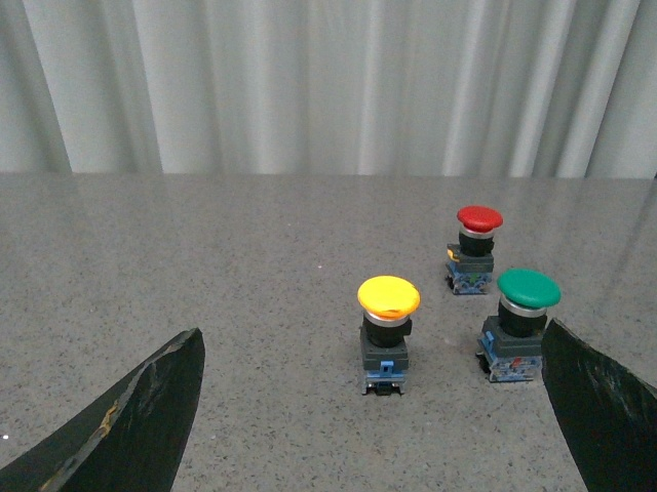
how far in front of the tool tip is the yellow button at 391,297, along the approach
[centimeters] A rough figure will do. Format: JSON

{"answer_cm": 13}

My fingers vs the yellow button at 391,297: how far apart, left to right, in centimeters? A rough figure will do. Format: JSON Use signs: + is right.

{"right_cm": 3}

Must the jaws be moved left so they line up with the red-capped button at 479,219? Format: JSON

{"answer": false}

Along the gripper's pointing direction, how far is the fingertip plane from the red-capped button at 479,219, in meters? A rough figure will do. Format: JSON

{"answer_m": 0.24}

